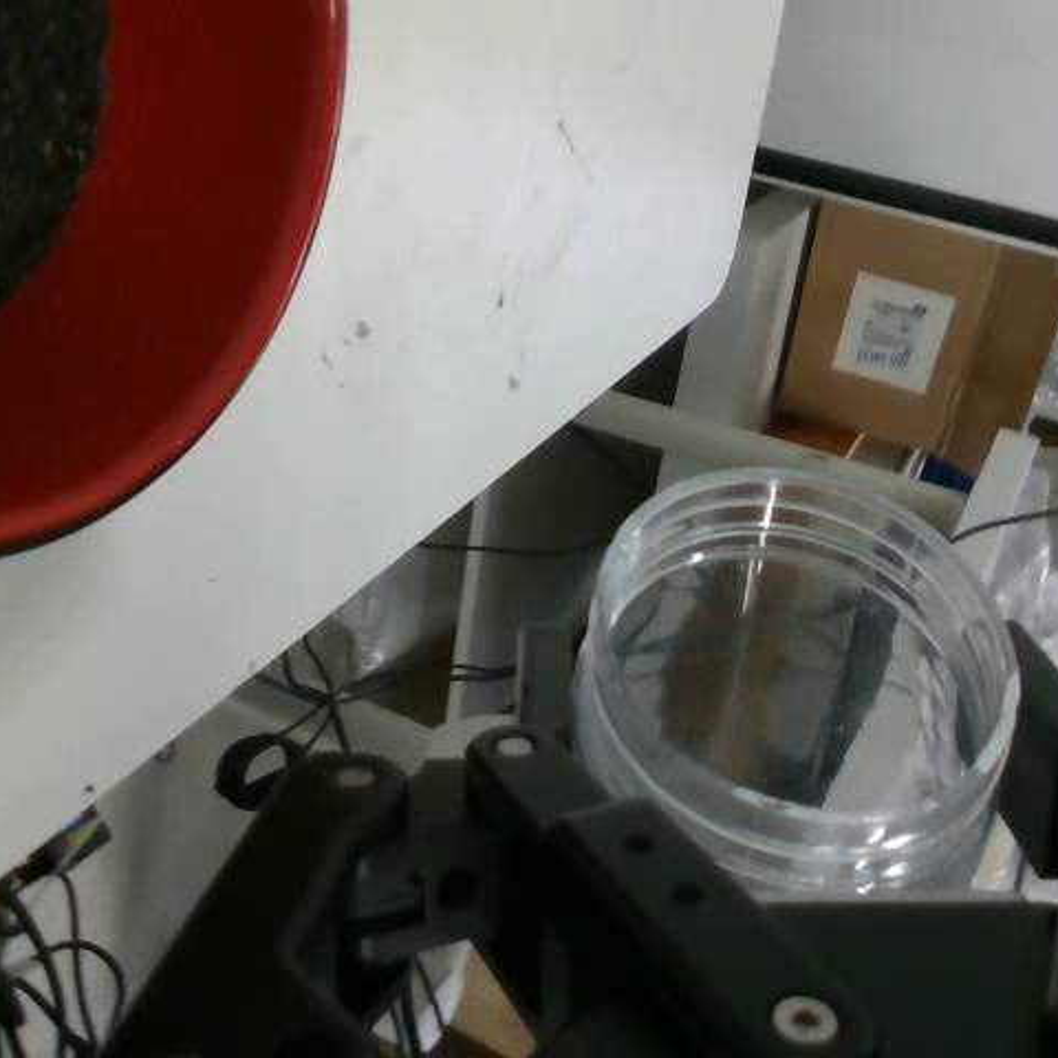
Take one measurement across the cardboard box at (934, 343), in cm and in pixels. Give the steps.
Actual size ≈ 23.7 cm
Endpoints: (802, 307), (1040, 372)
Apparent size = √((1040 − 802)² + (372 − 307)²) = 247 px
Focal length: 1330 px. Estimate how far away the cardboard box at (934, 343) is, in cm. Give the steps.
Depth = focal length × actual size ÷ apparent size = 1330 × 23.7 ÷ 247 = 127.6 cm
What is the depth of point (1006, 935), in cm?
11.5
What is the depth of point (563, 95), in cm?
51.1
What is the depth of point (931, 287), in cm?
128.4
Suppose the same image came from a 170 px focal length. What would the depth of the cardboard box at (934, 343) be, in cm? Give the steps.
Depth = focal length × actual size ÷ apparent size = 170 × 23.7 ÷ 247 = 16.3 cm
